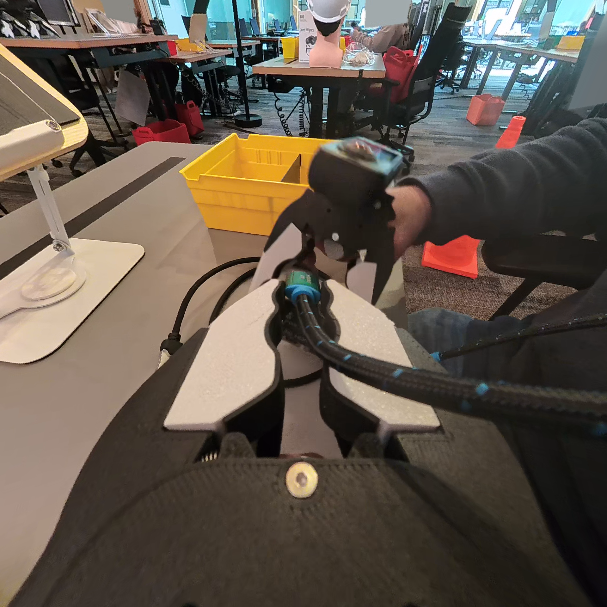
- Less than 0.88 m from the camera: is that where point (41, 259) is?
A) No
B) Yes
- B) Yes
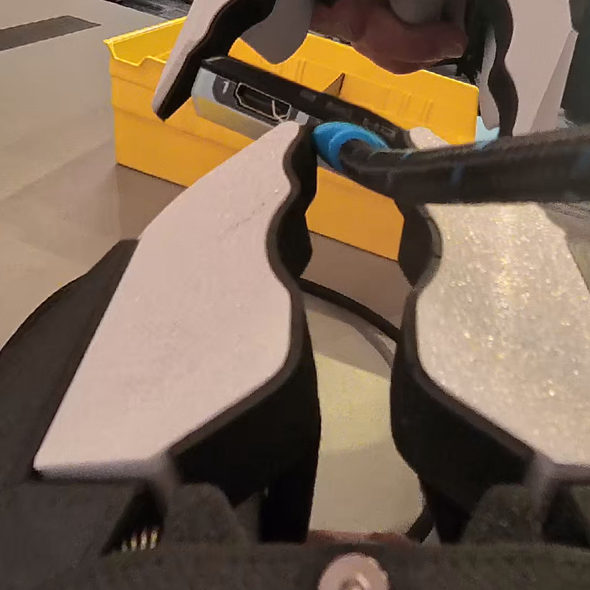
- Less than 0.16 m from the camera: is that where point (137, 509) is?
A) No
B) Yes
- B) Yes
